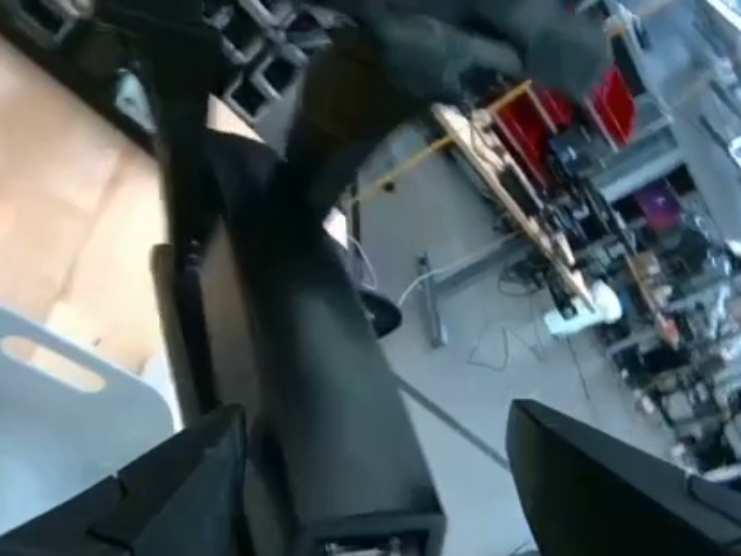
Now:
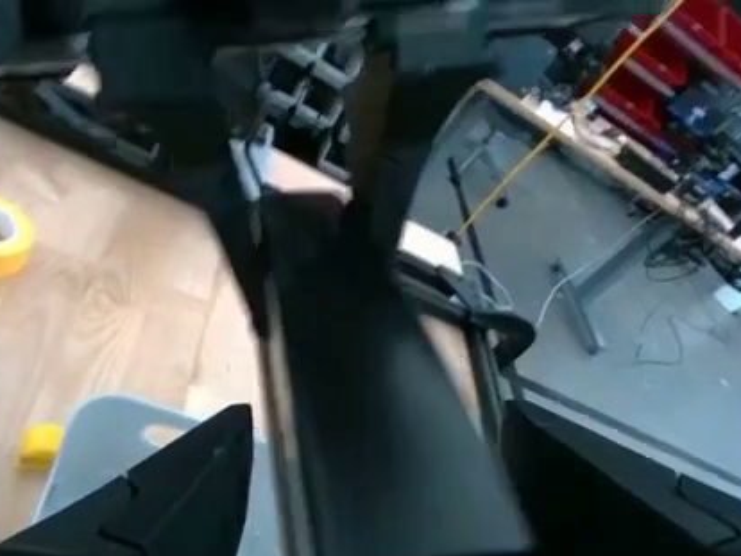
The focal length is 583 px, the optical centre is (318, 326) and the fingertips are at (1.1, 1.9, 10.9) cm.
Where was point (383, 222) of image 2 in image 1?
[324, 191]
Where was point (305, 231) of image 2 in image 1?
[241, 176]
